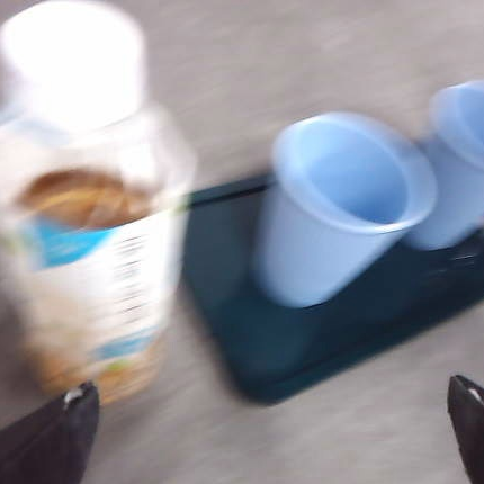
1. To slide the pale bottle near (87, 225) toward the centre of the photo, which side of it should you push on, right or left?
left
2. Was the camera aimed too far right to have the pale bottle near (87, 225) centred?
yes
